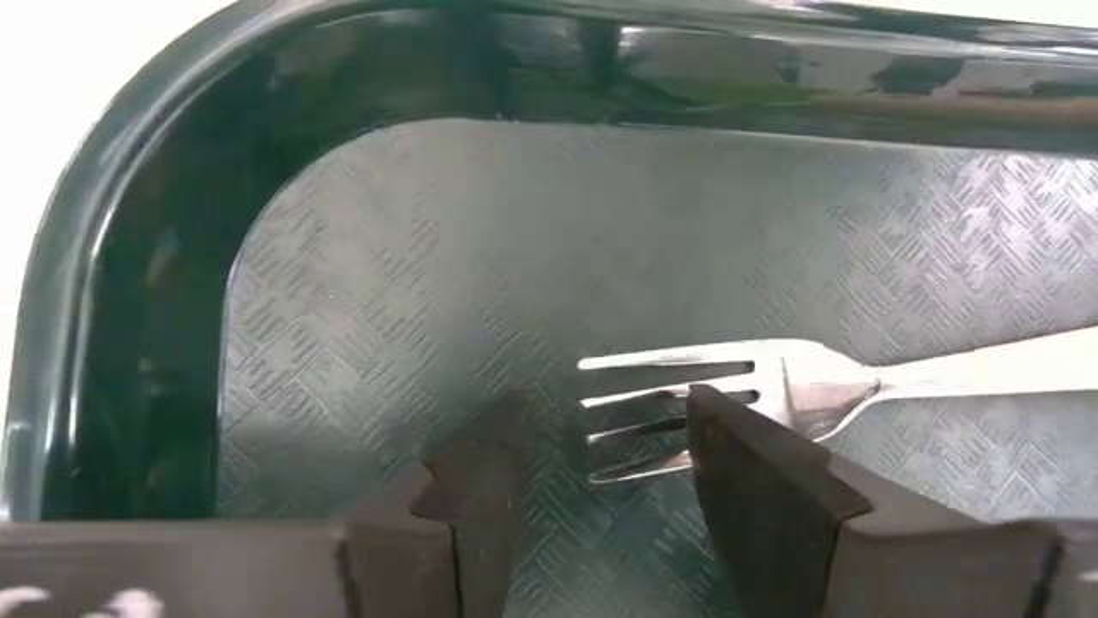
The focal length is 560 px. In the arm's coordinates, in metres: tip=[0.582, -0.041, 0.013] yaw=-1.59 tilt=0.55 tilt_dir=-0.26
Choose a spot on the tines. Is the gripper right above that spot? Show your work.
Tines: at (666, 392)
Where the gripper would land: (598, 412)
Error right in the picture ≈ 0.015 m
Error up in the picture ≈ 0.003 m
Picture right, in the arm's axes = (cos(yaw), sin(yaw)) = (cos(-1.59), sin(-1.59)) = (-0.019, -1.000)
Picture up, in the arm's axes = (-sin(yaw), cos(yaw)) = (1.000, -0.019)
Move = error right × picture right + error up × picture up = 0.015 × (-0.019, -1.000) + 0.003 × (1.000, -0.019) = (0.003, -0.015) m
New position = tip + move = (0.582, -0.041) + (0.003, -0.015) = (0.585, -0.056) m
Length of the move = √(0.003² + (-0.015)²) = 0.015 m
Lined up (within 0.02 m)? 0.015 < 0.02, so yes
